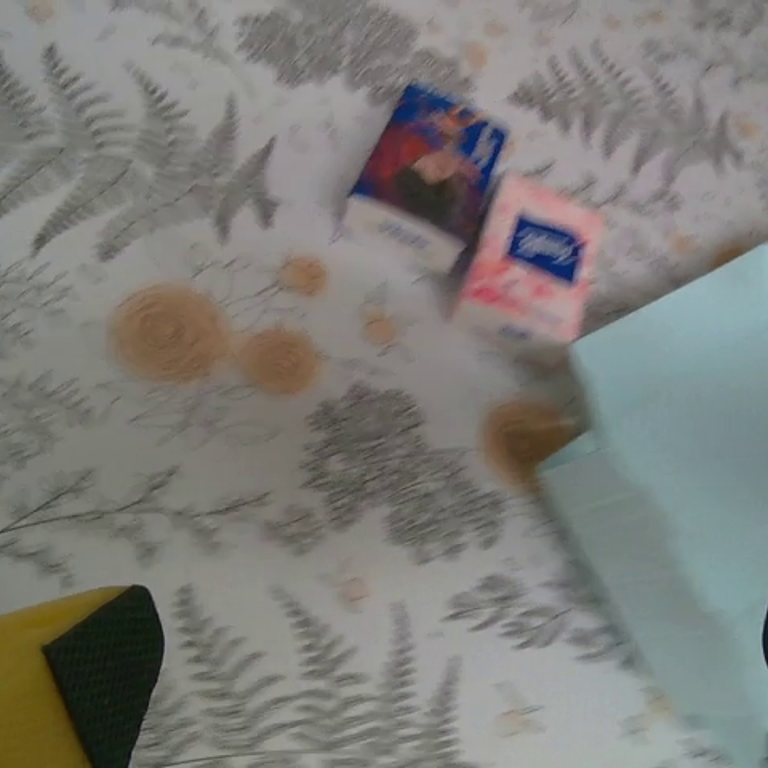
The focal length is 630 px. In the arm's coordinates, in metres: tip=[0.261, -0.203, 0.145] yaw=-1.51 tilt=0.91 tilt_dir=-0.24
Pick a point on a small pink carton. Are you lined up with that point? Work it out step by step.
Small pink carton: pixel (536, 256)
Going straight down, the gripper lands at: (319, 635)
Offset right in the image ≈ 0.076 m
Offset up in the image ≈ 0.148 m
Image right, in the arm's axes = (cos(yaw), sin(yaw)) = (cos(-1.51), sin(-1.51)) = (0.061, -0.998)
Image up, in the arm's axes = (-sin(yaw), cos(yaw)) = (0.998, 0.061)
Move = offset right × image right + offset up × image up = 0.076 × (0.061, -0.998) + 0.148 × (0.998, 0.061) = (0.152, -0.067) m
Goal = tip + move = (0.261, -0.203) + (0.152, -0.067) = (0.413, -0.270) m
Distance to move = √(0.152² + (-0.067)²) = 0.166 m
Lined up (within 0.02 m)? 0.166 ≥ 0.02, so no
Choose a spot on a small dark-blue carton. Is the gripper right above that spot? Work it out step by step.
Small dark-blue carton: pixel (428, 159)
Going straight down, the gripper lands at: (319, 635)
Offset right in the image ≈ 0.028 m
Offset up in the image ≈ 0.187 m
Image right, in the arm's axes = (cos(yaw), sin(yaw)) = (cos(-1.51), sin(-1.51)) = (0.061, -0.998)
Image up, in the arm's axes = (-sin(yaw), cos(yaw)) = (0.998, 0.061)
Move = offset right × image right + offset up × image up = 0.028 × (0.061, -0.998) + 0.187 × (0.998, 0.061) = (0.188, -0.017) m
Goal = tip + move = (0.261, -0.203) + (0.188, -0.017) = (0.449, -0.220) m
Distance to move = √(0.188² + (-0.017)²) = 0.189 m
Lined up (within 0.02 m)? 0.189 ≥ 0.02, so no
